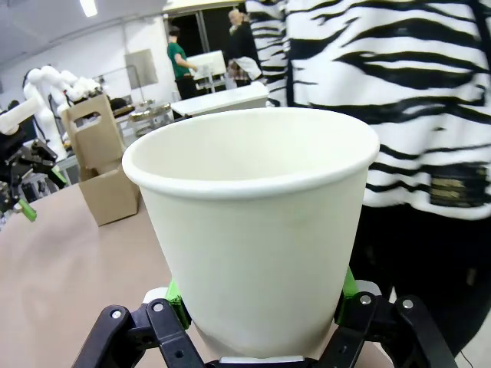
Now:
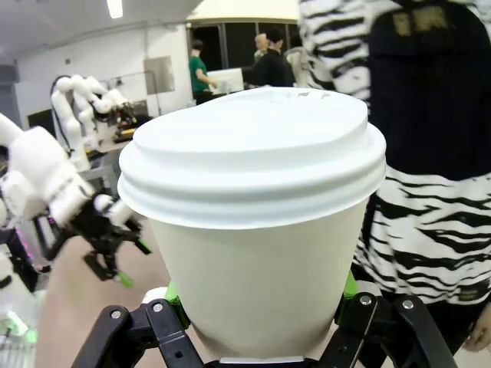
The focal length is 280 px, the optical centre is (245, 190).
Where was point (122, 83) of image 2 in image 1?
[105, 80]
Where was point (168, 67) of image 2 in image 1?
[149, 59]
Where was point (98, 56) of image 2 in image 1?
[78, 57]
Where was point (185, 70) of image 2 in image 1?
[166, 61]
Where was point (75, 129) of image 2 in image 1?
[48, 119]
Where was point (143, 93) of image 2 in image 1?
[127, 89]
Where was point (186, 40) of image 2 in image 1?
[165, 31]
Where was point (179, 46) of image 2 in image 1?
[159, 38]
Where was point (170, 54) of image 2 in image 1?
[150, 46]
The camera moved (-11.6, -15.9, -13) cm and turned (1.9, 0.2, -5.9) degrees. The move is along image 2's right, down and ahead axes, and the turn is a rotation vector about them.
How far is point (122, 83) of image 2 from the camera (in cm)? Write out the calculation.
In image 1: (105, 80)
Lens distortion: too large to triangulate
Depth by eye ≈ 547.6 cm
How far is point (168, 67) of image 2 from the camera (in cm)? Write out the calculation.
In image 1: (149, 59)
Lens distortion: too large to triangulate
Depth by eye ≈ 584.7 cm
